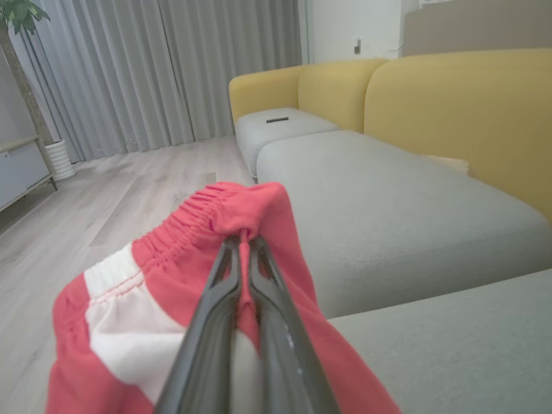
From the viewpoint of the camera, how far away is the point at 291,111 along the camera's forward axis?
228.9 cm

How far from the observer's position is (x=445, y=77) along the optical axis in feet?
3.40

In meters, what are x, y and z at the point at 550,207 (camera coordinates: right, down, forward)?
(0.678, 0.001, 0.743)

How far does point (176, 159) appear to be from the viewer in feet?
9.18

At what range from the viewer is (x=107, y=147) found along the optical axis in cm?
326.7

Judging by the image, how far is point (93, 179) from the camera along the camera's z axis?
99.86 inches

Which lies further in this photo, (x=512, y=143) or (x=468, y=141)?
(x=468, y=141)

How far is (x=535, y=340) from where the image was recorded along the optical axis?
371 mm

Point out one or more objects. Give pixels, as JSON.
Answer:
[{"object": "red-and-white mesh garment", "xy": [145, 270]}]

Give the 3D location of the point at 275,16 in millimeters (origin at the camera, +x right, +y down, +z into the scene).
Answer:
(-6, -2107, 3184)

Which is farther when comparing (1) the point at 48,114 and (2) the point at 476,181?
(1) the point at 48,114

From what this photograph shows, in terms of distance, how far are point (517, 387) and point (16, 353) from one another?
4.224 feet

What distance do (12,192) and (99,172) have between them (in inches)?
38.18

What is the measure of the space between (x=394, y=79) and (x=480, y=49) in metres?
0.33

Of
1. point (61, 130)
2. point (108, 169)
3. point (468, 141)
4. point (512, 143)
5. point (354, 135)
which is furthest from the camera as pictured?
point (61, 130)

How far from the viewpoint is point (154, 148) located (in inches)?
133.00

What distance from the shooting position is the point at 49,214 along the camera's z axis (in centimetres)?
186.0

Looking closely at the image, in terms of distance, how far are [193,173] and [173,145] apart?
52.70 inches
